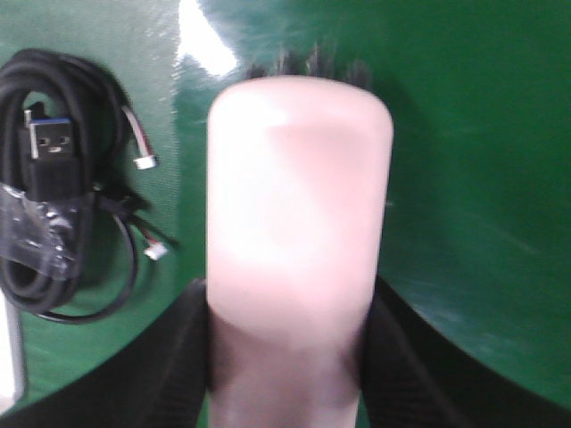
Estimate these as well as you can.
- At what distance from the camera does the USB plug at (49, 144) appear (cm)? Round it. Number only.
= 15
- Quick one: pixel (112, 367) nearer the lens than pixel (103, 290)?
= Yes
- Which is closer to the camera if you compare pixel (406, 315) and pixel (149, 218)?
= pixel (406, 315)
